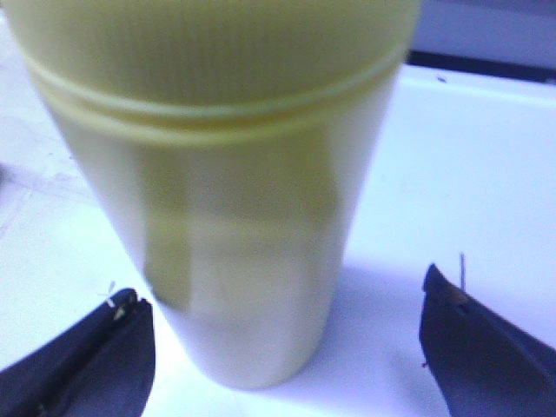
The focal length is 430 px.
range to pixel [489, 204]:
225 millimeters.
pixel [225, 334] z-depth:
121 millimeters.
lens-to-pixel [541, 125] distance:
264 millimeters.
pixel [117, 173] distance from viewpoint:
73 millimeters.
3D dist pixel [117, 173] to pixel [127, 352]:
48 millimeters.
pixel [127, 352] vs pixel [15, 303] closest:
Pixel [127, 352].
